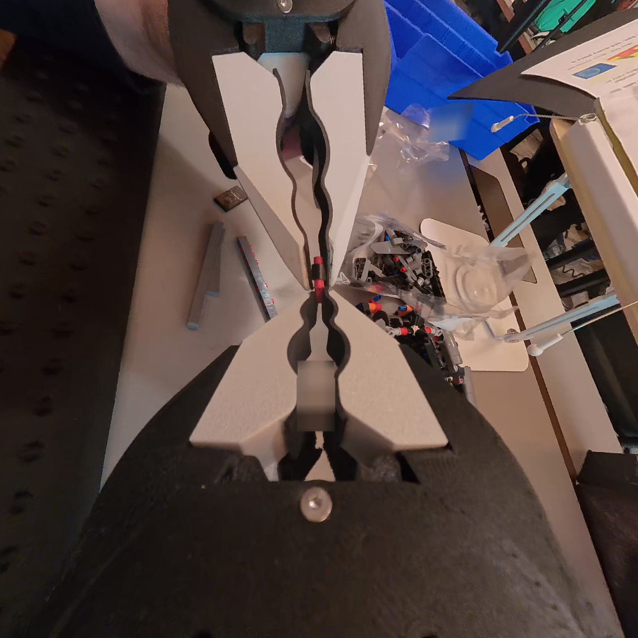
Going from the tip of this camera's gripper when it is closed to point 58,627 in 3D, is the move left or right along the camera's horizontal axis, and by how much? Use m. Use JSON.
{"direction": "left", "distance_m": 0.038}

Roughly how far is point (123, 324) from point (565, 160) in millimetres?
436

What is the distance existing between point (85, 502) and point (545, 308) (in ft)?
2.089

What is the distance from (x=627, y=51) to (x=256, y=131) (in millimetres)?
473

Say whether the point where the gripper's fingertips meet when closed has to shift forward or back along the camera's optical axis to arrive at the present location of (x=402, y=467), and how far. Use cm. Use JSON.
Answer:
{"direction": "back", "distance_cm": 9.3}

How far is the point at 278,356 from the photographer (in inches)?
3.51

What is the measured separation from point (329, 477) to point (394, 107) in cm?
56.6

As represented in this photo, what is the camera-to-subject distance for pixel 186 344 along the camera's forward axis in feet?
0.667

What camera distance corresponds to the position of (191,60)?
10.7 centimetres

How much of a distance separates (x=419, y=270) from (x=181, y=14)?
0.913 ft

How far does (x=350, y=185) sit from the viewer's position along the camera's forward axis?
0.127 metres

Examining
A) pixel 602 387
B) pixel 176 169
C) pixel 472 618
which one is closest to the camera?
pixel 472 618

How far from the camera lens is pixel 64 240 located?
0.568 ft

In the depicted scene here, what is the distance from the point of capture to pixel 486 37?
53.0cm

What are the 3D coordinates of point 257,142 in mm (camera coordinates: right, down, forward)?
(-27, -77, 116)

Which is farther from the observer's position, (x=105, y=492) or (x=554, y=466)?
(x=554, y=466)

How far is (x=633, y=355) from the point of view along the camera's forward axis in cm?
91.4

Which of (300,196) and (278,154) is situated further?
(300,196)

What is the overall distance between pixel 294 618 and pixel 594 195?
36.3 cm

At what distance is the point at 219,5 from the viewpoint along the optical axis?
0.102 m

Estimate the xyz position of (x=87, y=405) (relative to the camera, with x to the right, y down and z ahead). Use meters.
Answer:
(-0.133, 0.050, 0.154)

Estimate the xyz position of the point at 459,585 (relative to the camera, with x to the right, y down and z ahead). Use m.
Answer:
(0.021, 0.040, 0.040)

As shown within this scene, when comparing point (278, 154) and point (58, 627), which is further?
point (278, 154)

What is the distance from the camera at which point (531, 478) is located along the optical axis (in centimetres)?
31.7

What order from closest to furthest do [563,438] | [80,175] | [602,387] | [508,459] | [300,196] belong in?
[508,459] < [80,175] < [300,196] < [563,438] < [602,387]

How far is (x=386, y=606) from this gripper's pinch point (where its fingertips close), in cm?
12.7

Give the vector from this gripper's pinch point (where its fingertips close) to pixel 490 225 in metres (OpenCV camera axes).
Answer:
(0.315, -0.156, 0.338)
